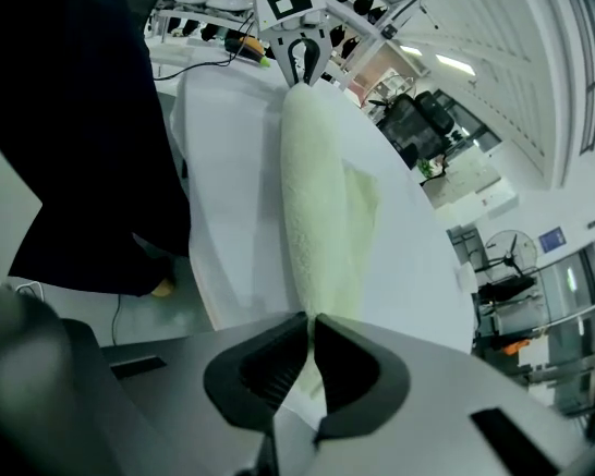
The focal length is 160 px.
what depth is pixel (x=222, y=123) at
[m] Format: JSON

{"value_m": 0.183}

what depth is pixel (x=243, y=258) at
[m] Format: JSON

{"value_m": 0.135}

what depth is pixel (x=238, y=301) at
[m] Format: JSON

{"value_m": 0.121}

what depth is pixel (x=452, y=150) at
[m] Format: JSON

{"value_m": 2.691}

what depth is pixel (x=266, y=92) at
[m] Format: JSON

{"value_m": 0.266}

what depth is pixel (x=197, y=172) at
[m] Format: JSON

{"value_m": 0.144}

